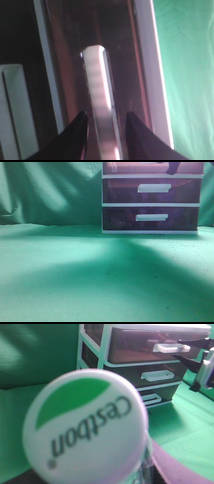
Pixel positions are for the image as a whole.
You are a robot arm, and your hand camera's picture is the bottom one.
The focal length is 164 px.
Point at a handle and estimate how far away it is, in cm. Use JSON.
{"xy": [171, 347], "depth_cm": 41.6}
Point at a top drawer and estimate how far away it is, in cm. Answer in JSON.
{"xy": [134, 344], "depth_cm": 39.3}
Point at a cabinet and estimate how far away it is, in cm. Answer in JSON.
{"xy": [103, 349], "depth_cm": 39.9}
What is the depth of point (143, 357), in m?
0.43
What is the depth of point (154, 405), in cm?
60.6
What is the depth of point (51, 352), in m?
0.56
